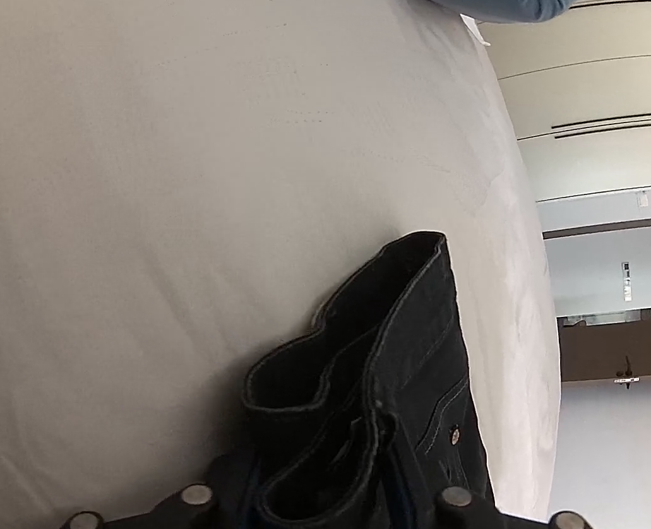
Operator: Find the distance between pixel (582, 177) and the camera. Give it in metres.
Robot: approximately 2.33 m
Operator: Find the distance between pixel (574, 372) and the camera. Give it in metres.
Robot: approximately 2.43 m
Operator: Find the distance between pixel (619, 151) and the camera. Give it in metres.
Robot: approximately 2.11 m
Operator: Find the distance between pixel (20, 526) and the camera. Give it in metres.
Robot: approximately 0.06 m
